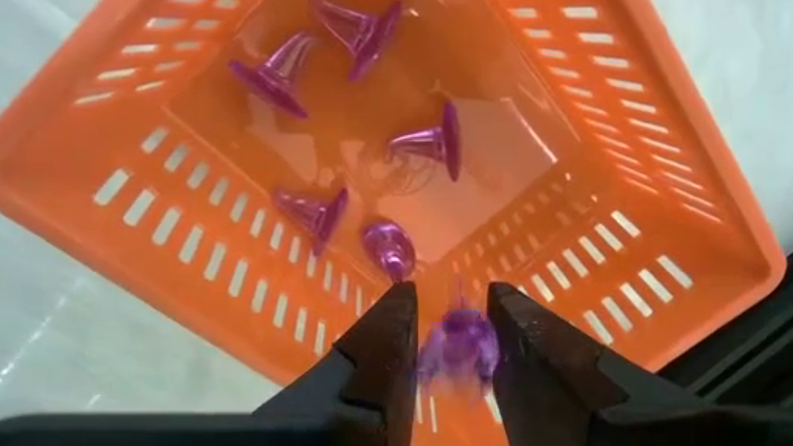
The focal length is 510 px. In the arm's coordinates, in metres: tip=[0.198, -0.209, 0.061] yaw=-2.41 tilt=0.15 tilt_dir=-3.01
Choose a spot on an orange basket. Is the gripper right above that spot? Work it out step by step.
Orange basket: pixel (123, 182)
Going straight down, the gripper lands at: (425, 200)
Gap right in the picture ≈ -0.073 m
Gap up in the picture ≈ 0.023 m
Picture right, in the arm's axes = (cos(yaw), sin(yaw)) = (cos(-2.41), sin(-2.41)) = (-0.744, -0.668)
Picture up, in the arm's axes = (-sin(yaw), cos(yaw)) = (0.668, -0.744)
Move = gap right × picture right + gap up × picture up = -0.073 × (-0.744, -0.668) + 0.023 × (0.668, -0.744) = (0.070, 0.032) m
New position = tip + move = (0.198, -0.209) + (0.070, 0.032) = (0.268, -0.177) m
Distance to move = √(0.070² + 0.032²) = 0.077 m
Lined up (within 0.02 m)? 0.077 ≥ 0.02, so no
